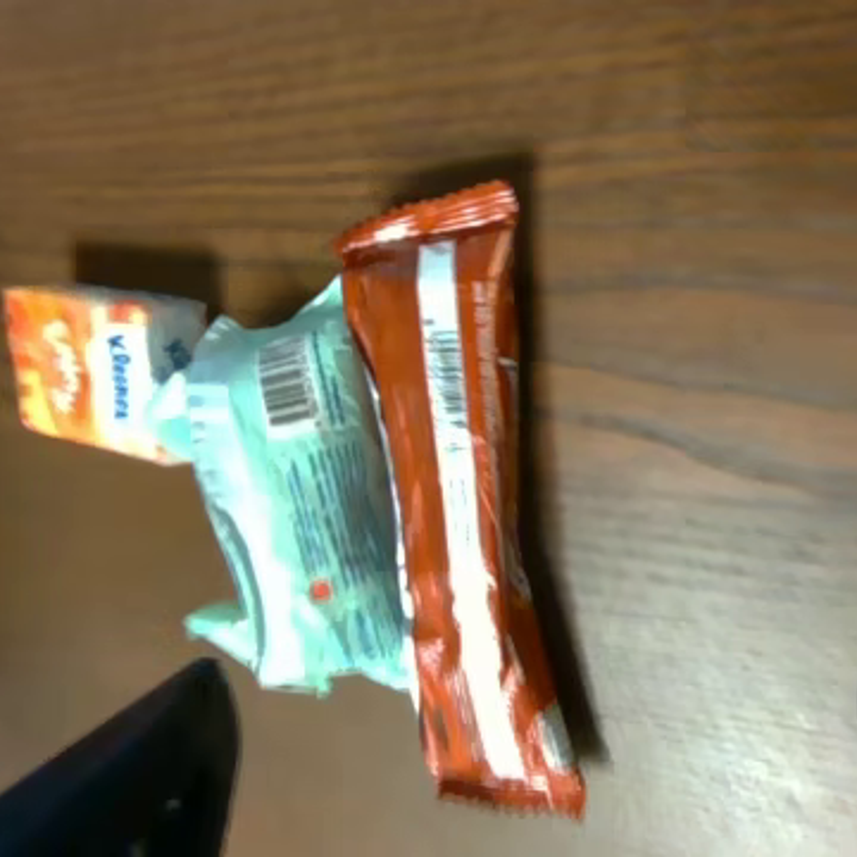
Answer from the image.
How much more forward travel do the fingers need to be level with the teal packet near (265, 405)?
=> about 0.118 metres
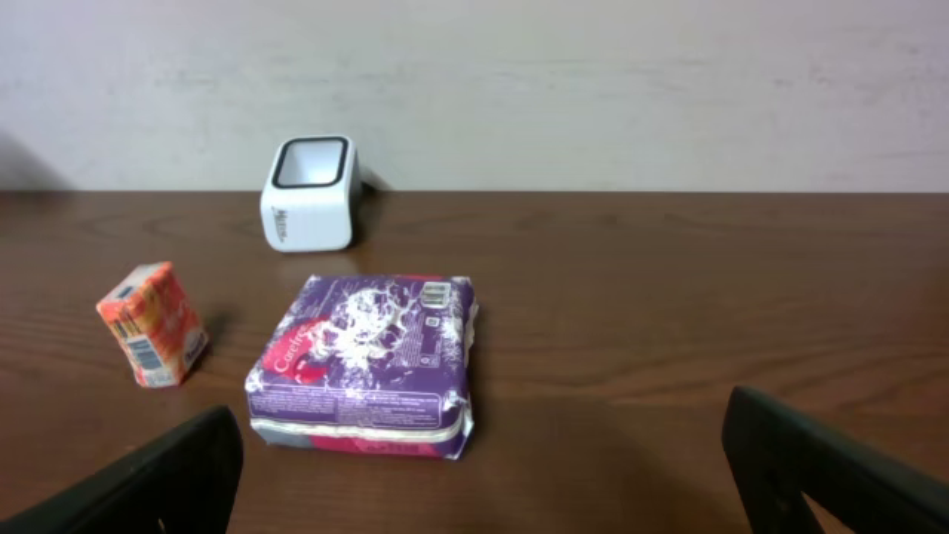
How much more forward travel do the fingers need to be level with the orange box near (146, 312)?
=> about 0.192 metres
